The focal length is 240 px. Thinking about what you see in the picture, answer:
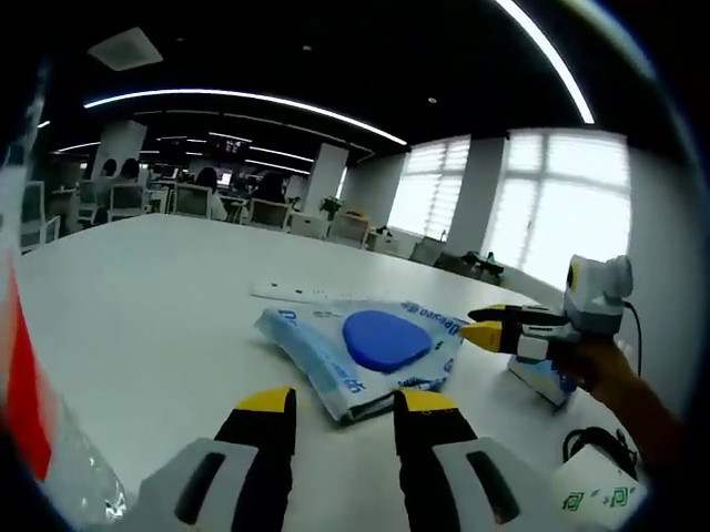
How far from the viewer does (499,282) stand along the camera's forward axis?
2.19 m

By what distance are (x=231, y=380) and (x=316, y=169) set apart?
19.282 ft

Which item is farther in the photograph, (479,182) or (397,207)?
(397,207)

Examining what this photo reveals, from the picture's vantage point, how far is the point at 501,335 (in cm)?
19.4

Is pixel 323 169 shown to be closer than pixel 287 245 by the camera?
No

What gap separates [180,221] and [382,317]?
0.69m

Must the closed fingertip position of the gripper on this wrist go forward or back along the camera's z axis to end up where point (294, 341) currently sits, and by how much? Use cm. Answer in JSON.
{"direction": "forward", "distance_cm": 3.0}

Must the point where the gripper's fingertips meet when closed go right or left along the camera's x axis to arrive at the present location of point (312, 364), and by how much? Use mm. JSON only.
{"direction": "left", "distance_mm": 22}

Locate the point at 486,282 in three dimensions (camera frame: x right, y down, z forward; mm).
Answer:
(1304, 6, 1993)

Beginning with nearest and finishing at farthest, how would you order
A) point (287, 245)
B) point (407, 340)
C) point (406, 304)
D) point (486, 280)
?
point (407, 340)
point (406, 304)
point (287, 245)
point (486, 280)

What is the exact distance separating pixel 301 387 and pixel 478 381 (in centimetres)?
17.4

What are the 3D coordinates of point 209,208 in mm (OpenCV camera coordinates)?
(-1355, -694, 1874)

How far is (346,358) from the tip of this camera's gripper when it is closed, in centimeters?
4.5

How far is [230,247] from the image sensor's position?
16.81 inches

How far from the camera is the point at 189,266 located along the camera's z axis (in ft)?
0.89

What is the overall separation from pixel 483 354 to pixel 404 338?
0.14 meters

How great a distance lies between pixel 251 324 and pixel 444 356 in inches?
7.27

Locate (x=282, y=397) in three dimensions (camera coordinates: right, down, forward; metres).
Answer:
(-0.027, 0.046, 0.083)

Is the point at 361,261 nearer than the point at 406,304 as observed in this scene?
No

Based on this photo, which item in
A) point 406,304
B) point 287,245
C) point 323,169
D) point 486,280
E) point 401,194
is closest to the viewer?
point 406,304

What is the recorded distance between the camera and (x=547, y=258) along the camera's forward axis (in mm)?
1683

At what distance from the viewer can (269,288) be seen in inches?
11.35

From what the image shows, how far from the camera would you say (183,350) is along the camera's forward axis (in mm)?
130

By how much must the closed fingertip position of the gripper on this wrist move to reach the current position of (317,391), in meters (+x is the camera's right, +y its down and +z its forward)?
(-0.018, 0.017, 0.008)

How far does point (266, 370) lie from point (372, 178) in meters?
5.99

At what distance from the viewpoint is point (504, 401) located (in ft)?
0.55

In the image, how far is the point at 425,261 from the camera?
8.199 ft
